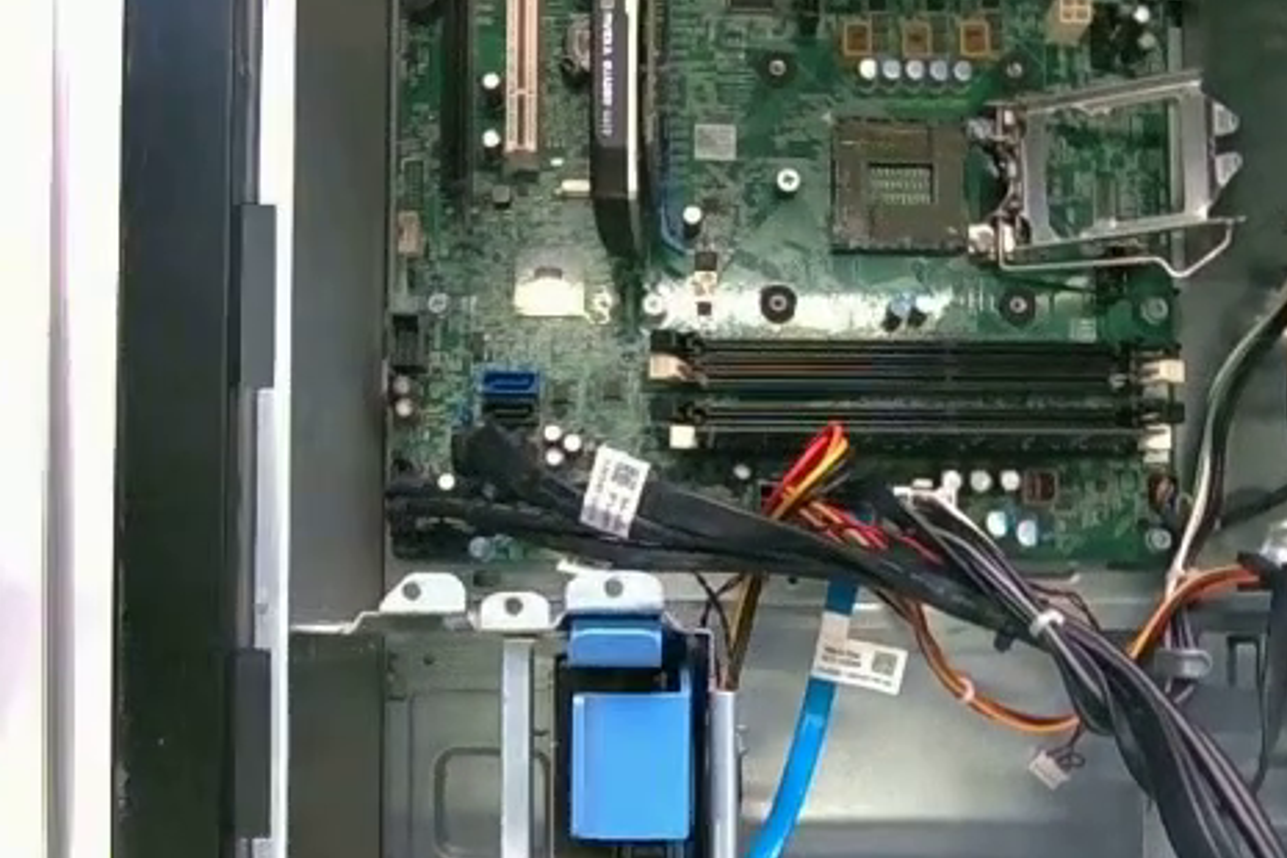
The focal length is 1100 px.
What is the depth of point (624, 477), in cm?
26.3
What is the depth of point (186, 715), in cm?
18.0
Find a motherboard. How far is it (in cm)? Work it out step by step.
Pixel: (709, 178)
Edge pixels: (394, 240), (1116, 240)
Span in pixels = 1116 - 394 = 722 px
Physical span: about 22.1 cm
Depth = focal length * physical span / span in pixels = 1100 * 22.1 / 722 = 33.7 cm
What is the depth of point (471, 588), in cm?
34.6
